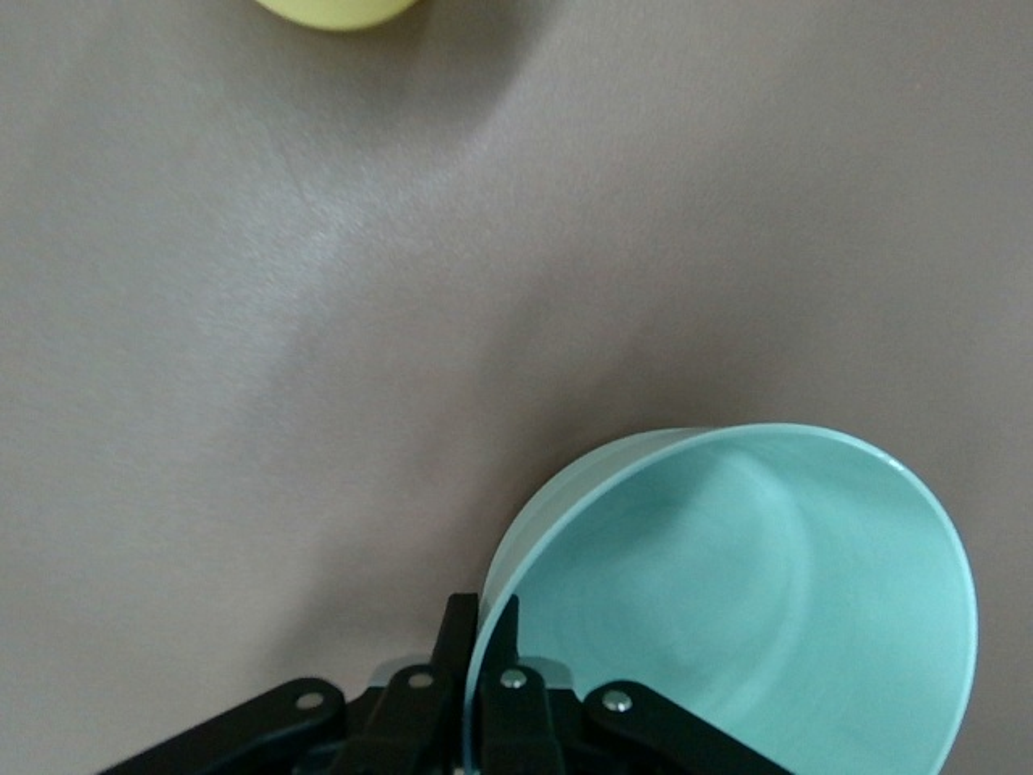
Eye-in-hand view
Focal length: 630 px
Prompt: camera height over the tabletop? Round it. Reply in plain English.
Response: The camera is 16 centimetres above the tabletop.

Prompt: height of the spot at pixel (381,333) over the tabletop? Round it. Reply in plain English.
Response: Measured up from the tabletop, the spot at pixel (381,333) is at 0 centimetres.

